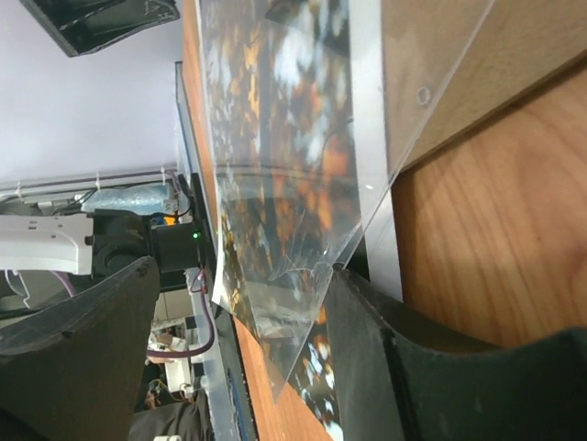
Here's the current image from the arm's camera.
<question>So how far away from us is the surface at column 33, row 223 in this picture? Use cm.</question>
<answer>42.9cm</answer>
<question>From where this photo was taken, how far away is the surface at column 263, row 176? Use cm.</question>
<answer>22.4cm</answer>
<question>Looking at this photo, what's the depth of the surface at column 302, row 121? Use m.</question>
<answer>0.162m</answer>
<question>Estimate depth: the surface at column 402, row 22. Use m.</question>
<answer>0.101m</answer>
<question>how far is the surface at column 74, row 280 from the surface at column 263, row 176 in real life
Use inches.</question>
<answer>14.2in</answer>
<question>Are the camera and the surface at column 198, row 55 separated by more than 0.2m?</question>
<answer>yes</answer>
